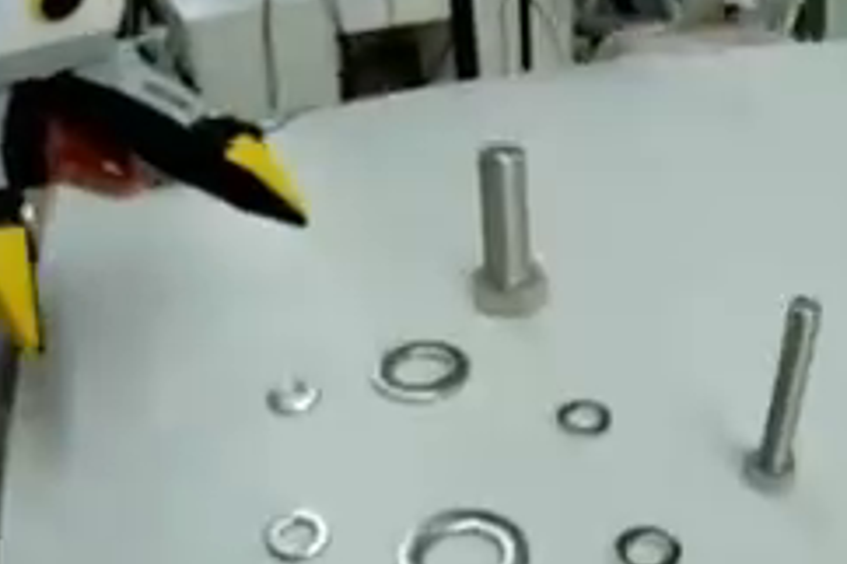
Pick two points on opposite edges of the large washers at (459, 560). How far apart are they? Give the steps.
Physical size ≈ 3.7 cm
Opposite edges: (397, 560), (530, 560)
Apparent size = 530 - 397 = 133 px
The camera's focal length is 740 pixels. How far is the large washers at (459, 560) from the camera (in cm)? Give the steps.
Distance = focal length × physical size / apparent size = 740 × 3.7 / 133 = 20.6 cm
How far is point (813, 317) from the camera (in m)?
0.18
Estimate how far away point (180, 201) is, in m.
0.48
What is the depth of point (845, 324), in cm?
27.7
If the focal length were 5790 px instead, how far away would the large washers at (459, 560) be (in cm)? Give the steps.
Distance = focal length × physical size / apparent size = 5790 × 3.7 / 133 = 161.1 cm
